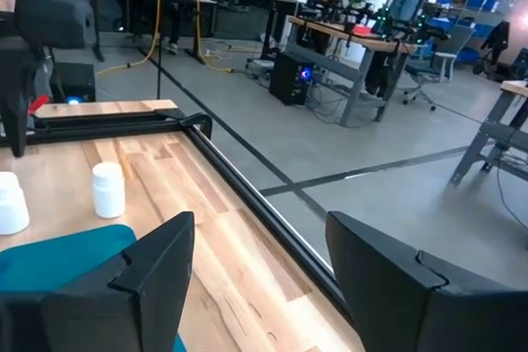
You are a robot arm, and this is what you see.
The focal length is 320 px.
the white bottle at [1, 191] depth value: 14.1 inches
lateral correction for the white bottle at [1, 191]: left
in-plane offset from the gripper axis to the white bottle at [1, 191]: left 11.0 inches and down 3.5 inches
